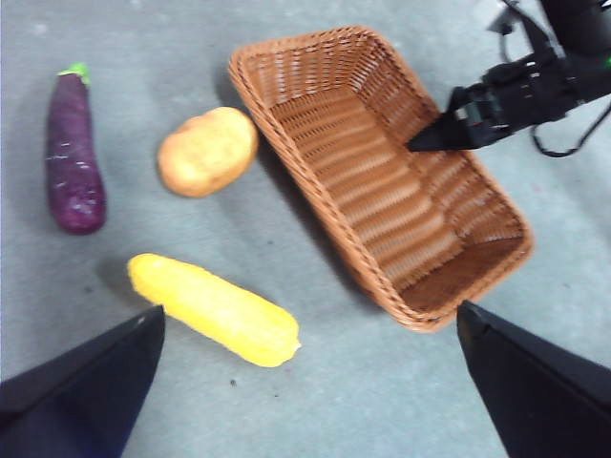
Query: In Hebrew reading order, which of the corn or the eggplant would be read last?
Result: the eggplant
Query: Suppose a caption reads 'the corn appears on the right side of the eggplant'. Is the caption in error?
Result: no
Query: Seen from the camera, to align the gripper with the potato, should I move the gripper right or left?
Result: left
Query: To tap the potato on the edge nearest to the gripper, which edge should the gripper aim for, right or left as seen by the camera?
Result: right
